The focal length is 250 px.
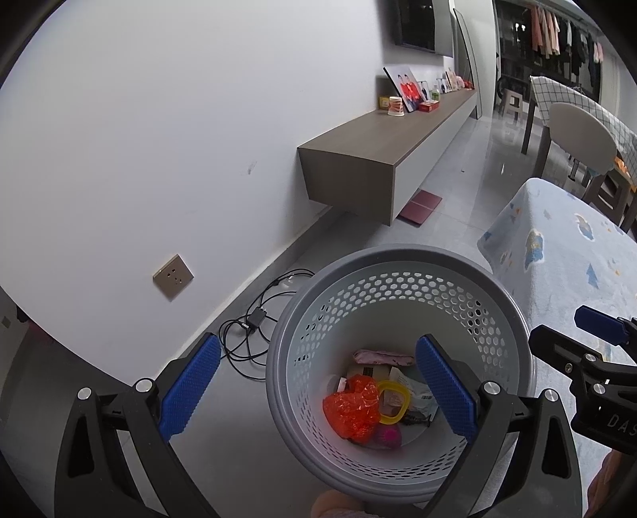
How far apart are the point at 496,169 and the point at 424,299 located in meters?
1.60

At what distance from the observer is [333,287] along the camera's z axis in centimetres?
27.2

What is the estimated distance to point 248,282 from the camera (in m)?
0.76

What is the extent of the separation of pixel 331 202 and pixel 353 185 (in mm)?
124

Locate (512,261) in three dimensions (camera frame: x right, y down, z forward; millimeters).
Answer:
(359, -9, 348)

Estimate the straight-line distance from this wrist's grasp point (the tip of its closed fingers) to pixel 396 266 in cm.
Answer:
18.1

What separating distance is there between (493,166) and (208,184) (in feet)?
5.66

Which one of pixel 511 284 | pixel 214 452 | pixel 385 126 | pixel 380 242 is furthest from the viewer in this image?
pixel 380 242

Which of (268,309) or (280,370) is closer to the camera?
(280,370)

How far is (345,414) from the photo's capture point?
0.29 metres

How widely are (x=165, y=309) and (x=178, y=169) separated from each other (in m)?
0.35

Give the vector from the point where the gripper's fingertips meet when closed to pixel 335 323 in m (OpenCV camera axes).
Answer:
(0.022, 0.039, 0.182)

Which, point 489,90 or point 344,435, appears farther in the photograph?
point 489,90

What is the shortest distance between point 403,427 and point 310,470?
11.25 inches

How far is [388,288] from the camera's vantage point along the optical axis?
1.009 ft

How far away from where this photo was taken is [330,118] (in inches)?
29.41

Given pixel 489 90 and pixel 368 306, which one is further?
pixel 489 90

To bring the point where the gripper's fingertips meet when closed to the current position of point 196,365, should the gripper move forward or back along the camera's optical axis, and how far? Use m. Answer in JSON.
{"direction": "back", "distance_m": 0.046}

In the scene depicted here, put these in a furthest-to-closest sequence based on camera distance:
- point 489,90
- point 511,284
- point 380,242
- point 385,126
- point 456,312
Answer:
point 489,90
point 380,242
point 385,126
point 511,284
point 456,312

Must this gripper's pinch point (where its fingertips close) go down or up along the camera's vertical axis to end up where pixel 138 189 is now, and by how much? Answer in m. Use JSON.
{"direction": "up", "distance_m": 0.195}

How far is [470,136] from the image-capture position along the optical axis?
1.66m

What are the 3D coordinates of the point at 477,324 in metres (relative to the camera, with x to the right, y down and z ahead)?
(0.197, 0.072, 0.251)

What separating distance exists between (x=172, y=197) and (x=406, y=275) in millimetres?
497

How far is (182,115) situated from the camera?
0.39 meters

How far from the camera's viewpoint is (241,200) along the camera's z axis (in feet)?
2.04

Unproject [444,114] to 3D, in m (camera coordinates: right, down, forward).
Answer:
(0.593, -0.718, 0.881)

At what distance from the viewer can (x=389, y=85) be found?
3.073 ft
